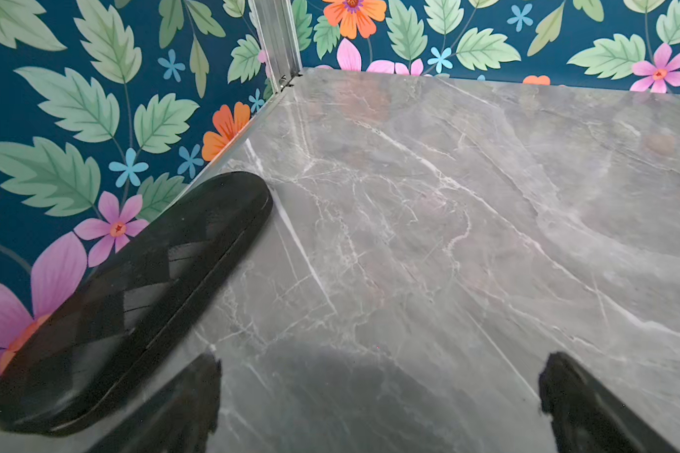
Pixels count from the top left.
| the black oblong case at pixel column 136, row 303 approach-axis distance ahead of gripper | 0.063 m |
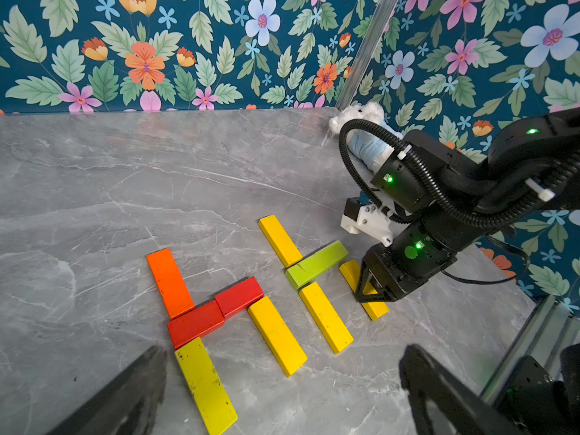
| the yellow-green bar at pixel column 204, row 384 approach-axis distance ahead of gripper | 0.094 m |
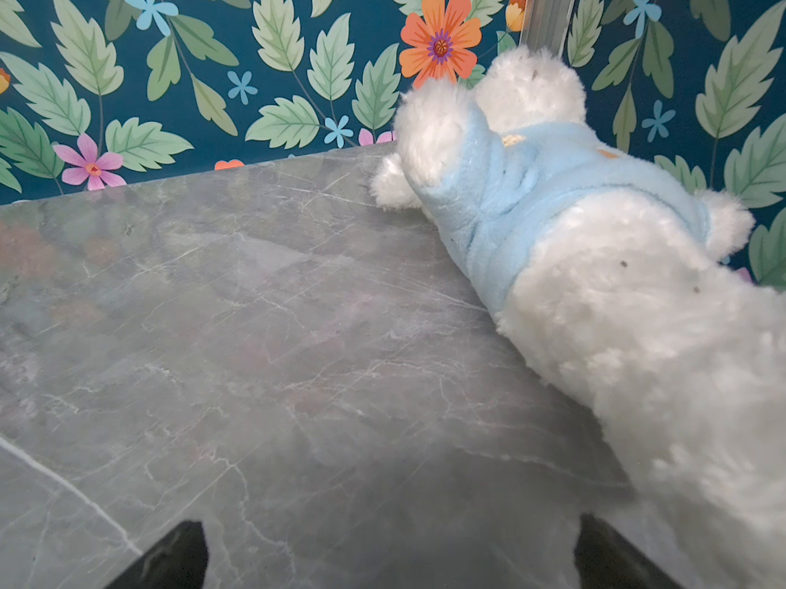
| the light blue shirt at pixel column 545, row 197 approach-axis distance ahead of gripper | 0.091 m |
